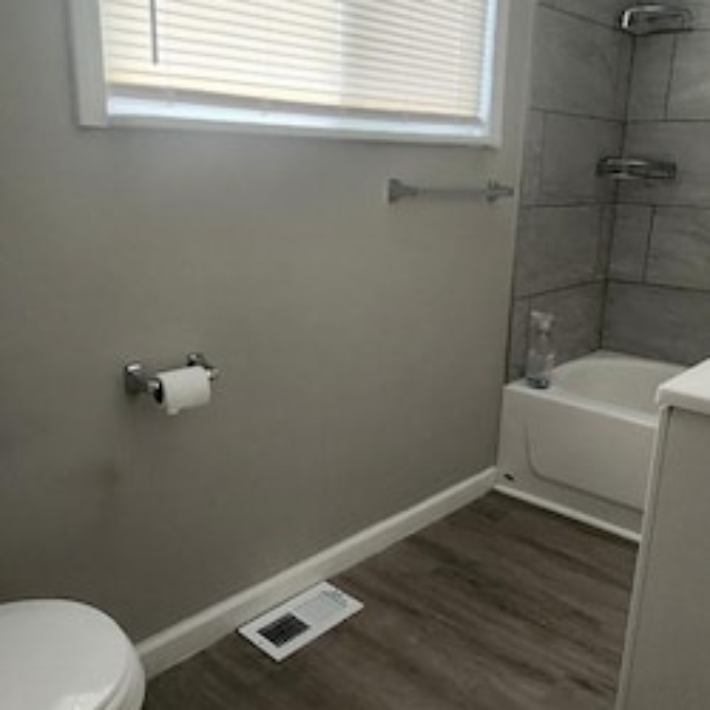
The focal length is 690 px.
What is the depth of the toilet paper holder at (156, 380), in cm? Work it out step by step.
Endpoints: (123, 387), (218, 374)
True size ≈ 20.1 cm
Size in the image = √((218 − 123)² + (387 − 374)²) = 96 px
Depth = focal length × true size / size in the image = 690 × 20.1 / 96 = 144.5 cm
